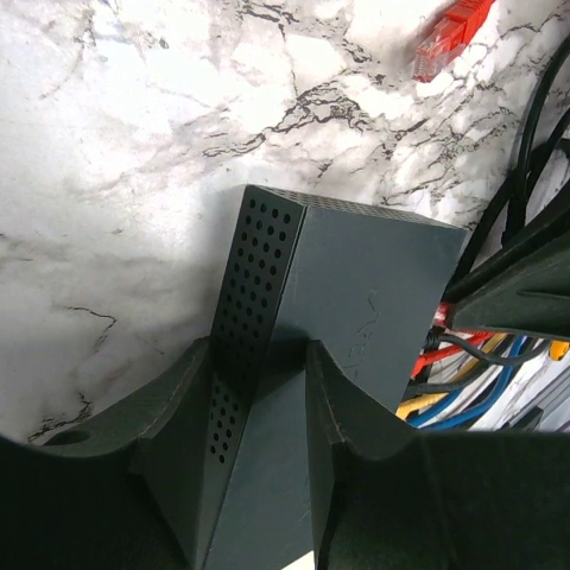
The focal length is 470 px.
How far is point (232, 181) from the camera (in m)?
0.13
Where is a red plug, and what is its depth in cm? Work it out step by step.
Pixel: (442, 56)
Edges: (436, 26), (463, 47)
Apparent span = sqrt((463 - 436)^2 + (47 - 26)^2) = 34 px
True span ≈ 1.2 cm
Distance from the camera = focal length * true span / apparent span = 470 * 1.2 / 34 = 16.6 cm
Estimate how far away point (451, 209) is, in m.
0.23
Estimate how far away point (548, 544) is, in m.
0.03
